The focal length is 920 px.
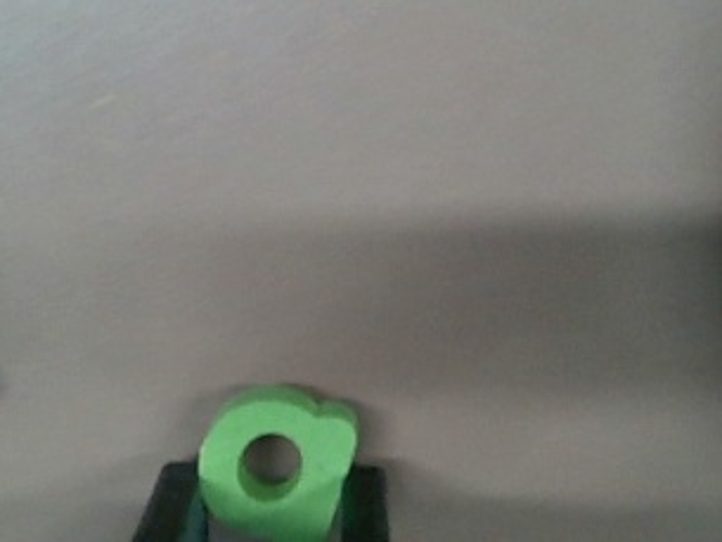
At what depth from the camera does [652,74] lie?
0.154 meters

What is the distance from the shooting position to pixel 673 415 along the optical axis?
6.48 inches

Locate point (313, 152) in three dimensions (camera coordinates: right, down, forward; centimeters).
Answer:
(-0.8, -2.1, 15.8)

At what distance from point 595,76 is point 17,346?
11.2 centimetres

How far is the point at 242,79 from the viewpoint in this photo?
0.511 ft

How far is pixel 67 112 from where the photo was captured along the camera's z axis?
0.157 metres

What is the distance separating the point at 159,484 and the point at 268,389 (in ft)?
0.079

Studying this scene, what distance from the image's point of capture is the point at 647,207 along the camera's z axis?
158mm

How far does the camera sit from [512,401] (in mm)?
165

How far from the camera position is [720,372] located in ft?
0.534

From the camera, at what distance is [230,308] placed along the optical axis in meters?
0.163

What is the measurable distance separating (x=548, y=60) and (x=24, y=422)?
0.371 feet

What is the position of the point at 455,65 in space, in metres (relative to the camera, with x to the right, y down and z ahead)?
(0.016, -0.035, 0.155)

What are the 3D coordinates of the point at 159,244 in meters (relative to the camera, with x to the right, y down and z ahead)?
(-0.036, -0.005, 0.161)

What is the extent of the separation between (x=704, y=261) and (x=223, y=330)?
3.32 inches

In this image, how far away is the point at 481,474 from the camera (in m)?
0.168

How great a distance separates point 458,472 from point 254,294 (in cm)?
4.8

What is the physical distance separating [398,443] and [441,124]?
5.7cm
